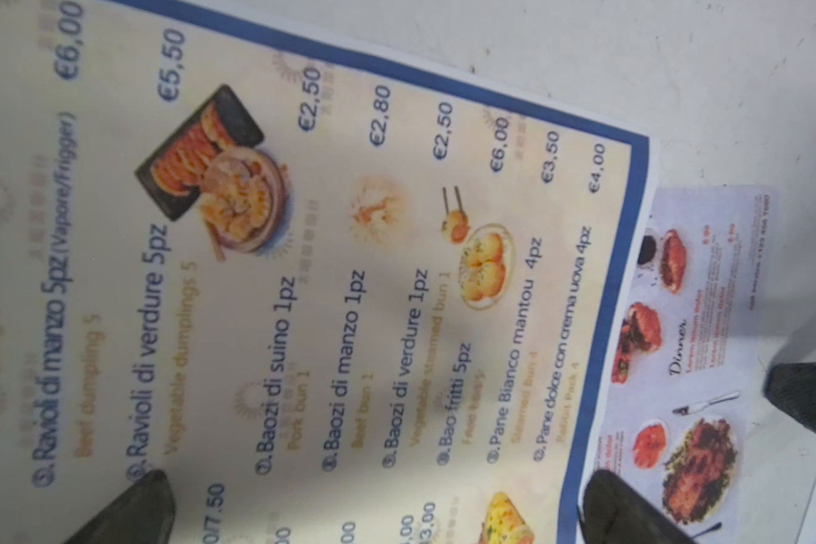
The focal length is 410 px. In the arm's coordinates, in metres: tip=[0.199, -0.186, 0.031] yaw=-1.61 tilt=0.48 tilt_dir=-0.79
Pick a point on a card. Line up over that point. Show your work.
Card: at (696, 356)
Where the gripper would land: (363, 451)
Error right in the picture ≈ 0.128 m
Error up in the picture ≈ 0.010 m
Picture right, in the arm's axes = (cos(yaw), sin(yaw)) = (cos(-1.61), sin(-1.61)) = (-0.039, -0.999)
Picture up, in the arm's axes = (-sin(yaw), cos(yaw)) = (0.999, -0.039)
Move = error right × picture right + error up × picture up = 0.128 × (-0.039, -0.999) + 0.010 × (0.999, -0.039) = (0.005, -0.128) m
New position = tip + move = (0.199, -0.186) + (0.005, -0.128) = (0.204, -0.314) m
Length of the move = √(0.005² + (-0.128)²) = 0.128 m
Lined up before moving (within 0.02 m)? 0.128 ≥ 0.02, so no
